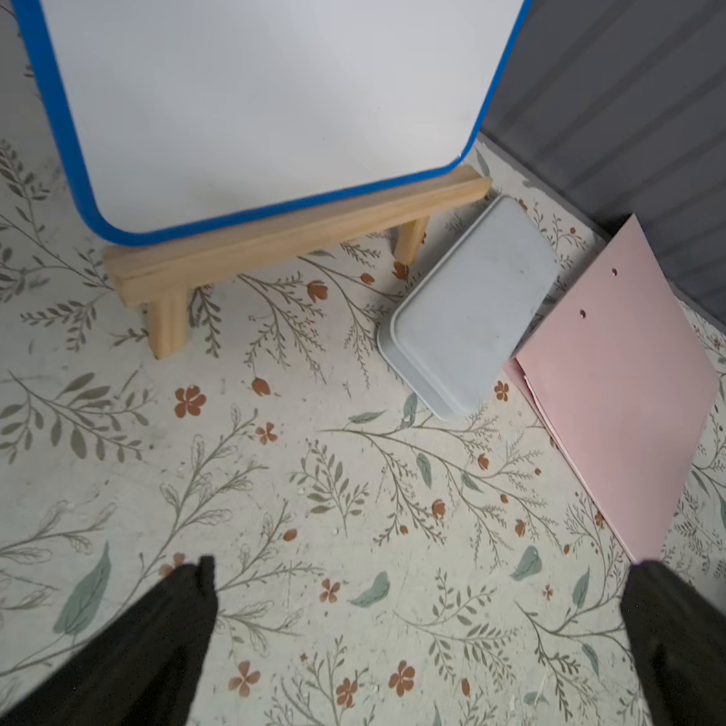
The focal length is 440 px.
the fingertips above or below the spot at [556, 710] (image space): above
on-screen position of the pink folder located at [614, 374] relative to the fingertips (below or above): above
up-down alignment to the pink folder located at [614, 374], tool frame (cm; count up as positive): -13.9
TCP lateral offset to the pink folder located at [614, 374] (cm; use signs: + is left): -20.2
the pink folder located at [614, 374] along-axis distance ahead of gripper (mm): 310
